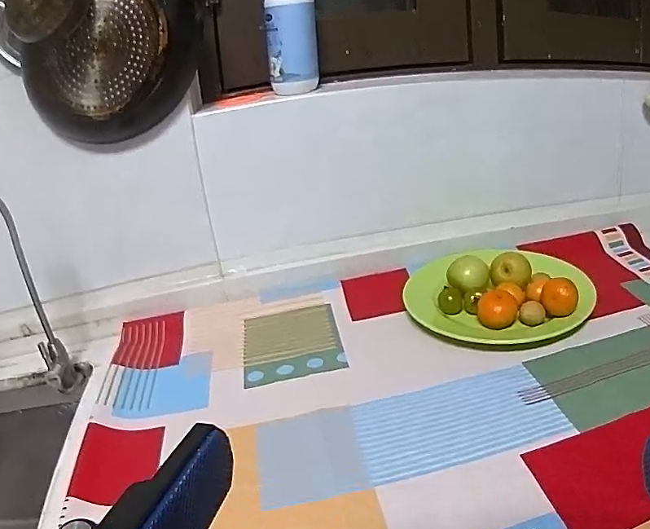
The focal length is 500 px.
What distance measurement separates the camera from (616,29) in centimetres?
62.0

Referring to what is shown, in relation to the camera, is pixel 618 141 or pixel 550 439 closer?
pixel 550 439

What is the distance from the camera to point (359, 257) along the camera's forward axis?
63.2cm

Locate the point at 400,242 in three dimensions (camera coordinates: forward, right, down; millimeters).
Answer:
(637, 96, -28)

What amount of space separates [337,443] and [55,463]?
1.029 feet

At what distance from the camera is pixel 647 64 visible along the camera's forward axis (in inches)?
25.41

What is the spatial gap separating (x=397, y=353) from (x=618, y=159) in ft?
1.509

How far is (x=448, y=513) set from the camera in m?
0.303

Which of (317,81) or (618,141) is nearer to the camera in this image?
(317,81)

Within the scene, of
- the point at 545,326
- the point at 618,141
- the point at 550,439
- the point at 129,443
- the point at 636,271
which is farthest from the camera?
the point at 618,141

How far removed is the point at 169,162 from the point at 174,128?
1.61 inches

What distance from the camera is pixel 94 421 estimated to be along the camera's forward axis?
43.8 centimetres

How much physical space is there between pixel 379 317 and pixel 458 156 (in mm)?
231

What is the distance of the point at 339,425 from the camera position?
16.08 inches

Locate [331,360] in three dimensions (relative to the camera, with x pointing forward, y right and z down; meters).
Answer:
(0.498, 0.006, 0.096)

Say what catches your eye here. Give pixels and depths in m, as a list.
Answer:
- green plate (574, 322): 0.454 m
- patchwork cloth (444, 466): 0.343 m

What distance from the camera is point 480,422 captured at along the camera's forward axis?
37.9 cm

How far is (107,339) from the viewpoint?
60.6cm
